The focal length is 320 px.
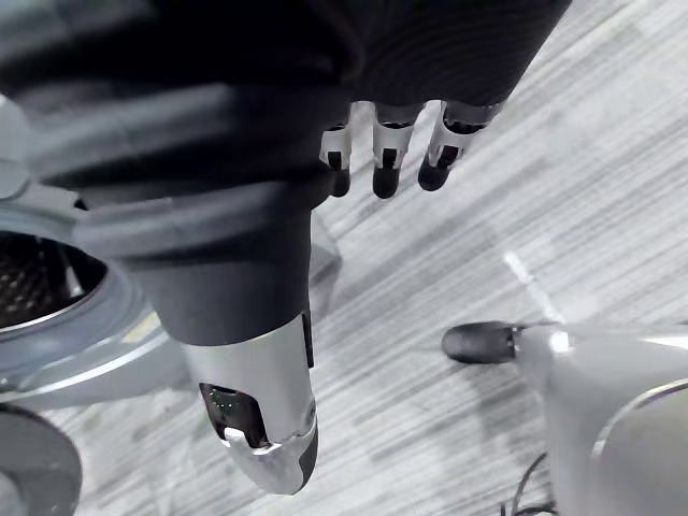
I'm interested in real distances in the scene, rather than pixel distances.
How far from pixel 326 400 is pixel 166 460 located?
1.574ft

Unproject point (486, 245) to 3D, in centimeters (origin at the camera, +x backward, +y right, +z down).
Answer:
(-56.6, 26.2, -4.4)

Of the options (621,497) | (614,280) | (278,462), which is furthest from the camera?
(614,280)

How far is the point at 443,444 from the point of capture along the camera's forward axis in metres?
0.552

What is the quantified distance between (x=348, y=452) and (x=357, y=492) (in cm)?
7.0

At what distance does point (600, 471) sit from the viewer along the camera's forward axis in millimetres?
184

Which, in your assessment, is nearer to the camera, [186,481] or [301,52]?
[301,52]

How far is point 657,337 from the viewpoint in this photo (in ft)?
0.800

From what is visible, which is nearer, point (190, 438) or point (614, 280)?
point (614, 280)

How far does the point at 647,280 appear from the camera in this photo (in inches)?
18.87

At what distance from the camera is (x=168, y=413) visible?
2.707 ft

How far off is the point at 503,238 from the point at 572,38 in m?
0.383

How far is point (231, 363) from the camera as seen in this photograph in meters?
0.061

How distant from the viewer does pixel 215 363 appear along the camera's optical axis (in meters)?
0.061

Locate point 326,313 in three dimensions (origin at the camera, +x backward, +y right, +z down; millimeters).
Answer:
(-669, -19, 88)

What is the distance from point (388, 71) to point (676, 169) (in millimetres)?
662

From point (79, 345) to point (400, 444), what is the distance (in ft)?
1.725

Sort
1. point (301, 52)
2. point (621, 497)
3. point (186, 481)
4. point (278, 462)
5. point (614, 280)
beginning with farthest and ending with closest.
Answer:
point (186, 481), point (614, 280), point (621, 497), point (278, 462), point (301, 52)

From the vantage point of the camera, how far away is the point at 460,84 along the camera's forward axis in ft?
0.284

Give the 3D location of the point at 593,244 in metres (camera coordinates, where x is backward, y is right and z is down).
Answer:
(-0.511, 0.407, -0.041)

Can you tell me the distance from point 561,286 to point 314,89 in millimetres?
593

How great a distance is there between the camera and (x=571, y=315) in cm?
50.8

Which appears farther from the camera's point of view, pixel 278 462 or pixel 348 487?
pixel 348 487
